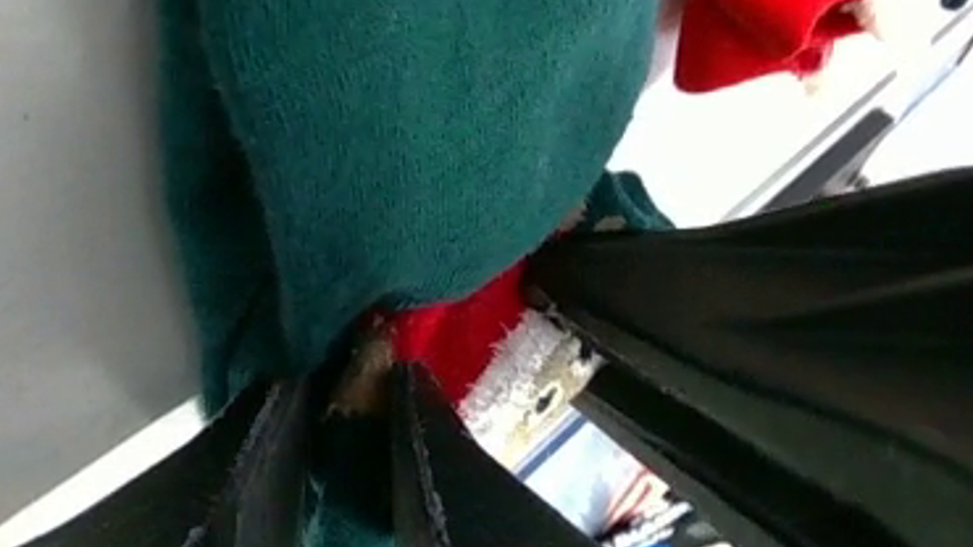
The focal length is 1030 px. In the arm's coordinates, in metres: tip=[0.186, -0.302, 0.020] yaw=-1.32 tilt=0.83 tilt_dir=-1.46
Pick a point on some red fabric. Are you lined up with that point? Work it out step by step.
Red fabric: pixel (769, 1)
Spot straight below the gripper: (347, 378)
Offset right in the image ~ 0.102 m
Offset up in the image ~ 0.007 m
Image right, in the arm's axes = (cos(yaw), sin(yaw)) = (cos(-1.32), sin(-1.32)) = (0.248, -0.969)
Image up, in the arm's axes = (-sin(yaw), cos(yaw)) = (0.969, 0.248)
Move = offset right * image right + offset up * image up = 0.102 * (0.248, -0.969) + 0.007 * (0.969, 0.248) = (0.032, -0.097) m
Target = tip + move = (0.186, -0.302) + (0.032, -0.097) = (0.218, -0.399) m
Distance to move = sqrt(0.032**2 + (-0.097)**2) = 0.102 m
Lined up (within 0.02 m)? 0.102 >= 0.02, so no
